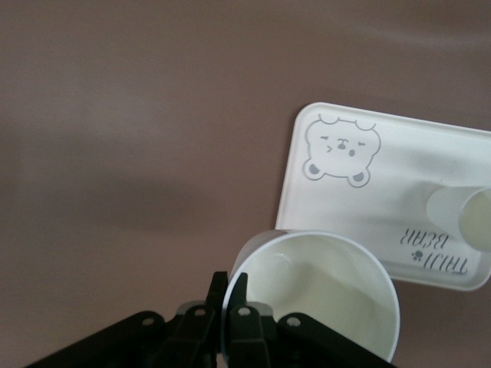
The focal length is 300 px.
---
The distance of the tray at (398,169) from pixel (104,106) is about 412mm.
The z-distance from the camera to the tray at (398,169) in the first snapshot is 403mm.
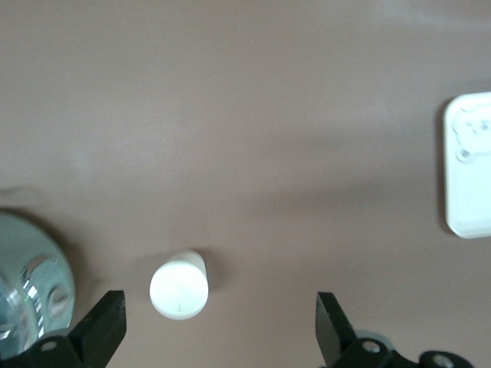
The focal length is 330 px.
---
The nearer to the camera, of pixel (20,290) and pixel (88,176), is pixel (20,290).
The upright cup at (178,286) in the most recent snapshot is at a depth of 428mm.
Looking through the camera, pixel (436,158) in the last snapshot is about 510mm away.
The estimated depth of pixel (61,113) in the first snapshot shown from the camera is 408mm.
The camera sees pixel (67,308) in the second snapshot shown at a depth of 443mm.
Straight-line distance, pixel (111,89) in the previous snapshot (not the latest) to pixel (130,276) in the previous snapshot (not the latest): 267mm.
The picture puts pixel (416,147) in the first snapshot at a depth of 399mm.
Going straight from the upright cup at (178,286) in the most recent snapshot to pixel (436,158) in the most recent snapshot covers 436mm.
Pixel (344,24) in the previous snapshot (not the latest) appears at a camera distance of 386mm.
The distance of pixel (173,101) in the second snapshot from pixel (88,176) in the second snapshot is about 172mm.
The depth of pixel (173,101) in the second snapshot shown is 480mm.
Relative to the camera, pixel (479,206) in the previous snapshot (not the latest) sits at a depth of 320mm.
